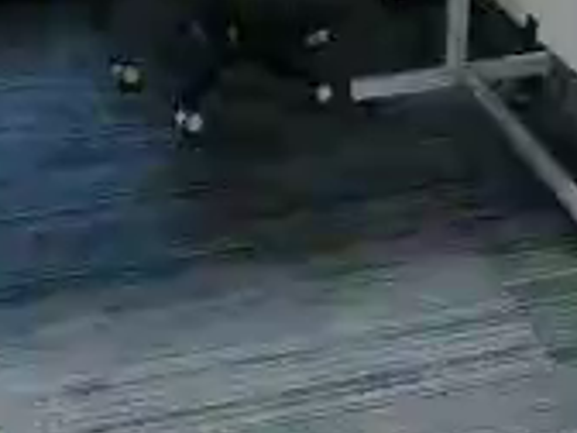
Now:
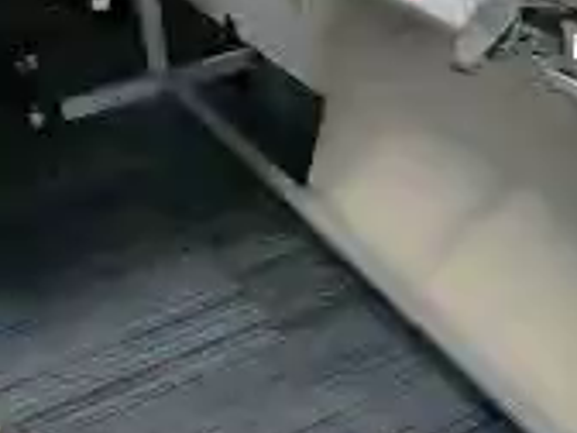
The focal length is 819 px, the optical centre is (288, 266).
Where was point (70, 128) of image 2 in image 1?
[357, 109]
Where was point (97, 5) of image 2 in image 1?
out of view
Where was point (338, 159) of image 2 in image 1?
out of view
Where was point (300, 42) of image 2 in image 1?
out of view
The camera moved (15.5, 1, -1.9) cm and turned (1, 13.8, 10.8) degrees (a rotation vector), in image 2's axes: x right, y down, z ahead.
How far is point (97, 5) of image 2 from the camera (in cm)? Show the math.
In image 1: out of view, so can't triangulate
Depth by eye ~ 268.0 cm
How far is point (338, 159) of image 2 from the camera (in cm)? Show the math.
In image 1: out of view, so can't triangulate
Depth by eye ~ 168.4 cm
